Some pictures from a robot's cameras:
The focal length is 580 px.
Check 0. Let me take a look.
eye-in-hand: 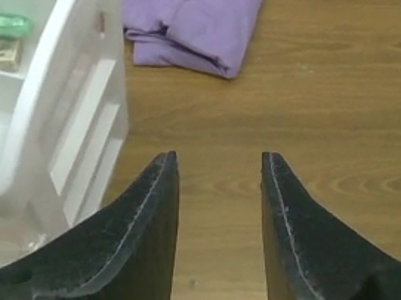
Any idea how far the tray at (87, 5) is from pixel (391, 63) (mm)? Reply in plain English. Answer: The direct distance between the tray at (87, 5) and pixel (391, 63) works out to 395 mm.
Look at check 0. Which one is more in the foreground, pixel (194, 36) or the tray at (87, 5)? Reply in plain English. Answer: Checking pixel (194, 36) against the tray at (87, 5), the one with less depth is the tray at (87, 5).
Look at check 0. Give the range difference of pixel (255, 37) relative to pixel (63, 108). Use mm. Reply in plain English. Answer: The extra depth of pixel (255, 37) over pixel (63, 108) is 235 mm.
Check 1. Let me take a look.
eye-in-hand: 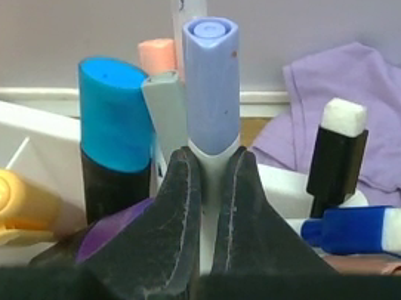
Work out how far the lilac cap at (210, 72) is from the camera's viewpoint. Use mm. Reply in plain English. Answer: The z-distance from the camera to the lilac cap at (210, 72) is 122 mm.
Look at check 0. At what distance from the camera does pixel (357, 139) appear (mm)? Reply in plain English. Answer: The camera is separated from pixel (357, 139) by 574 mm.
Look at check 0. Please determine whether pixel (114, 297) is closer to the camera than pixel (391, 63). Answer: Yes
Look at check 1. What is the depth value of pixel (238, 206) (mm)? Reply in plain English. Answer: Relative to the camera, pixel (238, 206) sits at a depth of 107 mm.
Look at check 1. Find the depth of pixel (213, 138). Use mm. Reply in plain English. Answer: Looking through the camera, pixel (213, 138) is about 133 mm away.
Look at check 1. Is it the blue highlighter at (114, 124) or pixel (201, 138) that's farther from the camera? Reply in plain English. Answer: Of the blue highlighter at (114, 124) and pixel (201, 138), the one sitting further away is the blue highlighter at (114, 124).
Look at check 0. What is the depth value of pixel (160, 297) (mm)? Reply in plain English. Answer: Pixel (160, 297) lies at roughly 118 mm from the camera.
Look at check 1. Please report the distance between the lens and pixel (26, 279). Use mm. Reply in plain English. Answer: Looking through the camera, pixel (26, 279) is about 36 mm away.
